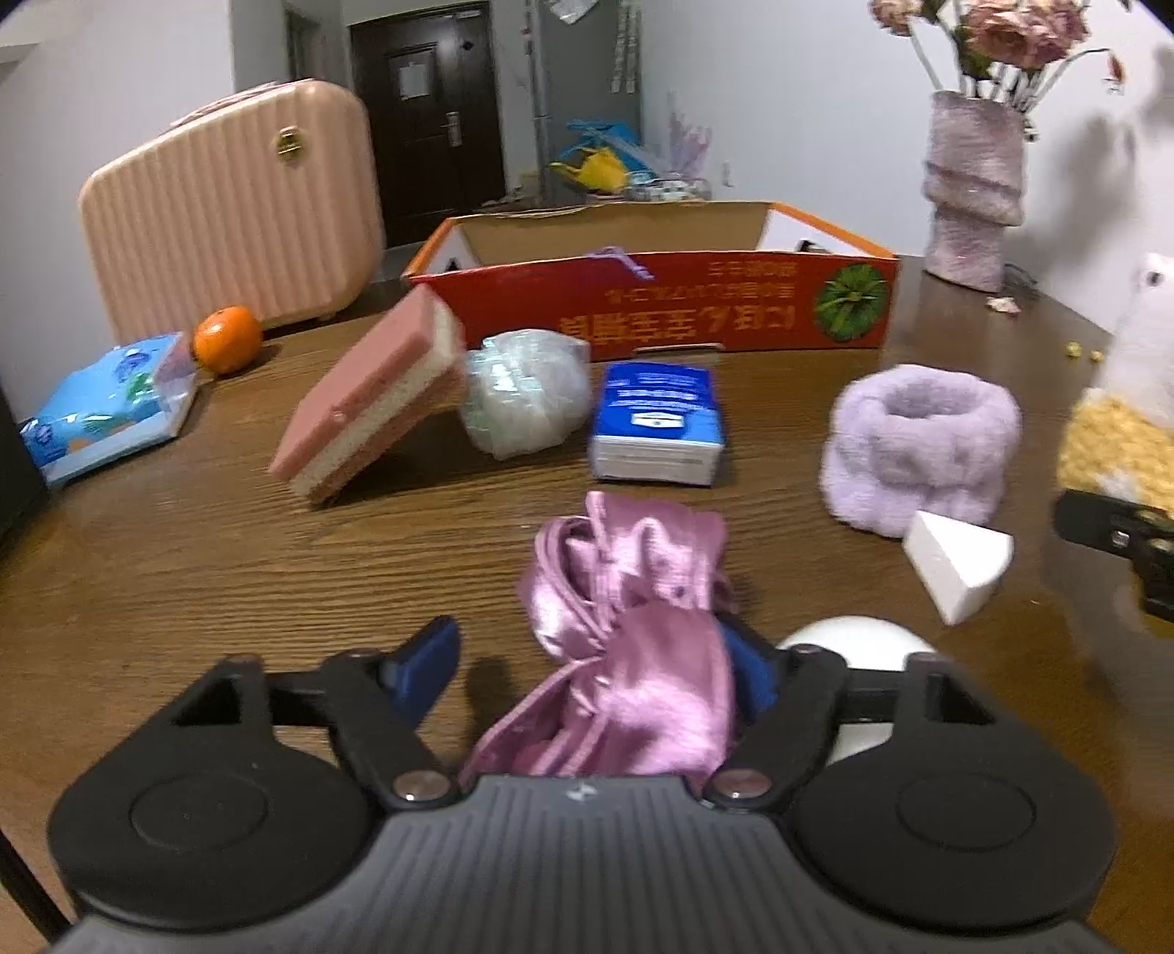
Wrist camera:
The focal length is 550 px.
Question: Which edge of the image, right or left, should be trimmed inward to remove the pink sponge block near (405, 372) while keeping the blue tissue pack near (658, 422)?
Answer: left

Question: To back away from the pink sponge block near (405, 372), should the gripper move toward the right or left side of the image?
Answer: right

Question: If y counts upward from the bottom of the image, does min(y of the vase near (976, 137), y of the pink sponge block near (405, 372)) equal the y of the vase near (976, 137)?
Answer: no

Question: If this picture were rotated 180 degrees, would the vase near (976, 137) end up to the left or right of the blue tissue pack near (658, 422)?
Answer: left

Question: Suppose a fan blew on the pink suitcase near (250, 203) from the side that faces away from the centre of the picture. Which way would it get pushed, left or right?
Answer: right

